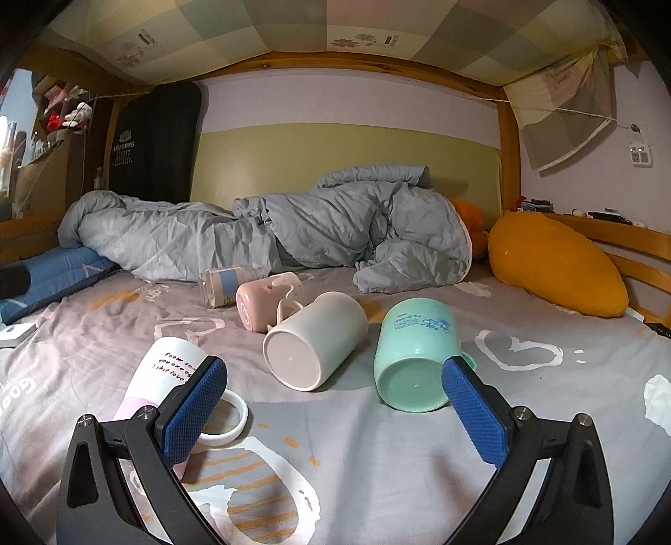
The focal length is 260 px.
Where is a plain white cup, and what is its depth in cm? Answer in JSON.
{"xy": [306, 347], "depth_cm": 23.4}
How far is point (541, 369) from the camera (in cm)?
23.4
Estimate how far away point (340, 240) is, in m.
0.744
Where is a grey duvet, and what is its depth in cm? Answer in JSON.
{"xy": [378, 220], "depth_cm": 79.4}
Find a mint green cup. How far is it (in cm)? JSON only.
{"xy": [418, 333], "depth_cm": 21.4}
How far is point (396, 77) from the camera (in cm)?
86.7
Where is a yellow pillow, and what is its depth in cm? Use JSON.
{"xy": [537, 254], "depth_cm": 52.0}
